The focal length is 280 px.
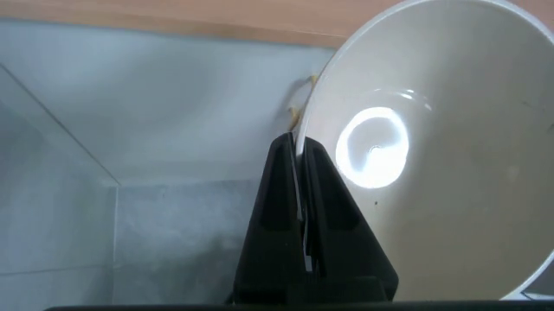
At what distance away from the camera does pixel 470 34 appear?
134 mm

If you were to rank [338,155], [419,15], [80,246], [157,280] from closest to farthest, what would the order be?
[419,15] < [338,155] < [80,246] < [157,280]

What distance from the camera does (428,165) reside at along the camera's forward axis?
17.0 centimetres

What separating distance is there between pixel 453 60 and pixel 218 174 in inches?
26.25

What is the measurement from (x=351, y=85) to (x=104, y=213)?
2.499ft

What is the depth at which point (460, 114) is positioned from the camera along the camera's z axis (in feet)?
0.527

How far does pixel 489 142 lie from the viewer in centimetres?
15.6

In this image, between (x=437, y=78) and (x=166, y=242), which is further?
(x=166, y=242)

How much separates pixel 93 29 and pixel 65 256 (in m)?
0.459

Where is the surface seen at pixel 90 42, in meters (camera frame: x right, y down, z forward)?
(-0.153, -0.094, 0.229)

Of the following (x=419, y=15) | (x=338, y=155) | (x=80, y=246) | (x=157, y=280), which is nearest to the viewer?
(x=419, y=15)

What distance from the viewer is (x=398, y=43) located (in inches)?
5.36

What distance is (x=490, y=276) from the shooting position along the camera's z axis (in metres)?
0.134

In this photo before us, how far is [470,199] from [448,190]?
12mm

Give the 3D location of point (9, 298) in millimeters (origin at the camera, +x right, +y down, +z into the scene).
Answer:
(-338, 179, 352)

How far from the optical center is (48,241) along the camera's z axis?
0.440 metres

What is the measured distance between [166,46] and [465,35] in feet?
0.726

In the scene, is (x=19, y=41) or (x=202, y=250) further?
(x=202, y=250)

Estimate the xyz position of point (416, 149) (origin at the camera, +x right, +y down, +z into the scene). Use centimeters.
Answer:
(8.5, -0.5, 17.0)

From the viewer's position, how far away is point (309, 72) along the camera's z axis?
0.326m

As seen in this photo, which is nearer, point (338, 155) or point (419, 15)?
point (419, 15)

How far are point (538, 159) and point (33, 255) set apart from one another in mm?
567

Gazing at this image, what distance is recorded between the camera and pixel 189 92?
0.329 m
